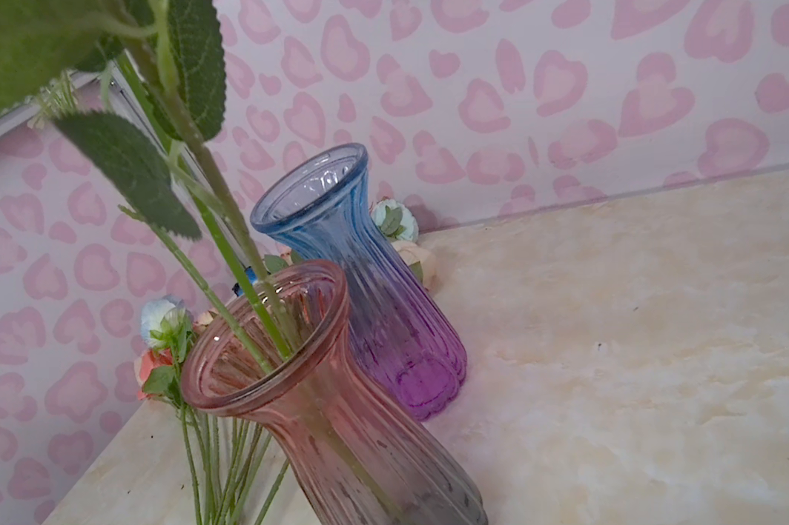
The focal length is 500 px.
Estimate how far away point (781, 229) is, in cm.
41.7
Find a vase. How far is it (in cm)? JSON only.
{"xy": [312, 211], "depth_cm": 33.8}
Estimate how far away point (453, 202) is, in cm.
70.3
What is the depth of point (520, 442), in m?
0.40
